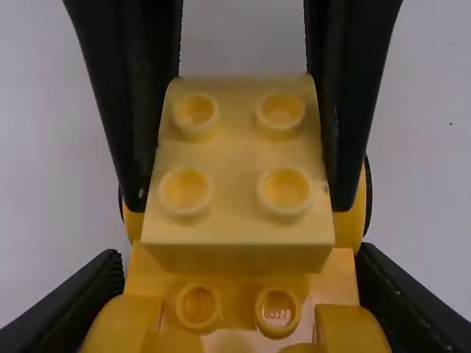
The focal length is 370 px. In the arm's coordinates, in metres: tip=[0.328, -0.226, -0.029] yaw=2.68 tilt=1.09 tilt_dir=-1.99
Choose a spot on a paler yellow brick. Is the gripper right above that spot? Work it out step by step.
Paler yellow brick: at (241, 187)
Spot straight below the gripper: (236, 267)
Error right in the picture: about 0.004 m
Error up in the picture: about 0.006 m
Picture right, in the arm's axes = (cos(yaw), sin(yaw)) = (cos(2.68), sin(2.68)) = (-0.895, 0.445)
Picture up, in the arm's axes = (-sin(yaw), cos(yaw)) = (-0.445, -0.895)
Move = error right * picture right + error up * picture up = 0.004 * (-0.895, 0.445) + 0.006 * (-0.445, -0.895) = (-0.006, -0.004) m
New position = tip + move = (0.328, -0.226) + (-0.006, -0.004) = (0.322, -0.230) m
Distance to move = sqrt((-0.006)^2 + (-0.004)^2) = 0.007 m
Lined up (within 0.02 m)? 0.007 < 0.02, so yes
